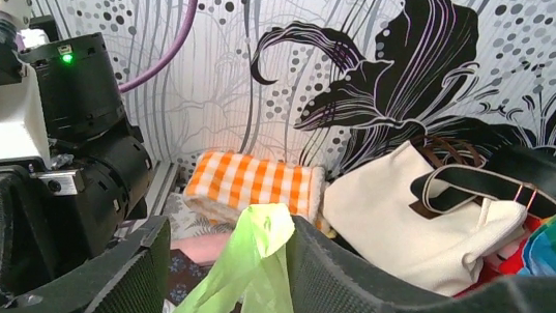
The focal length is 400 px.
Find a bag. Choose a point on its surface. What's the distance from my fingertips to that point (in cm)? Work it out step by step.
Where the fingertips would meet: pixel (227, 222), depth ≈ 14.9 cm
Bag: pixel (434, 254), depth ≈ 59.1 cm
Forward = object depth - fingertip depth = 59.1 - 14.9 = 44.2 cm
Right of the fingertips ≈ 30.6 cm
Down from the fingertips ≈ 10.3 cm
Total distance = √(forward² + right² + down²) = √(44.2² + 30.6² + 10.3²) = 54.7 cm
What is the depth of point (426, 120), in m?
0.72
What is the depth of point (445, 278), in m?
0.56
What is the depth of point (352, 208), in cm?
73.6
